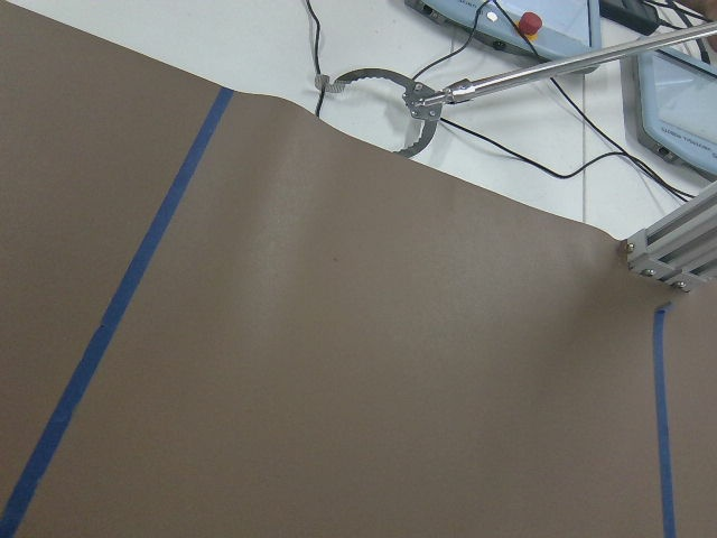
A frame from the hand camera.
**Point (229,516): more than 13 cm from the lens or not? True or false?**
true

**what is distance of point (183,379) to the camera**
31.0 cm

**Estimate how far from the lens point (666,121) is.**
71.6 cm

**is point (692,354) closer than 100 cm to the camera
True or false?**
true

**does point (96,204) exceed 16 cm in distance from the camera
True or false?**
true

**Does point (704,453) sit beyond the 16 cm mark from the camera? True or false?**
true

**depth from camera for point (121,91)**
38.2 cm

**For the log: distance between point (121,91) and point (96,204)?**
9.8 cm

